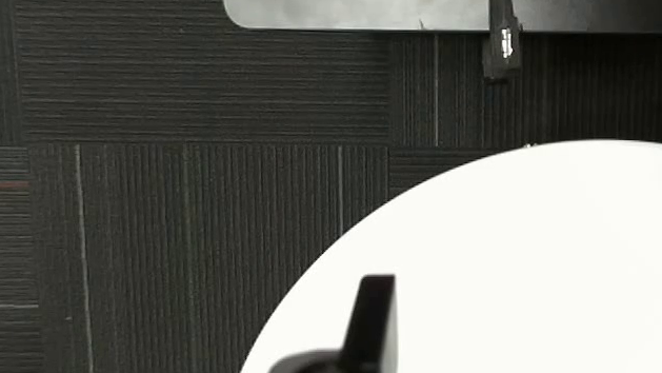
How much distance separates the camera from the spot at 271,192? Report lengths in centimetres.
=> 125.6
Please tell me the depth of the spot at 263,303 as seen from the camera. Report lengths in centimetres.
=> 127.8
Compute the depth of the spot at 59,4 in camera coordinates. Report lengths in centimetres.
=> 127.8
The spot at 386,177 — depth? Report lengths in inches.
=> 48.2
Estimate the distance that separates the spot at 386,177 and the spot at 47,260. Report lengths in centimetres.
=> 56.5
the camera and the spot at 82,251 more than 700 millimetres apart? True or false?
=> true
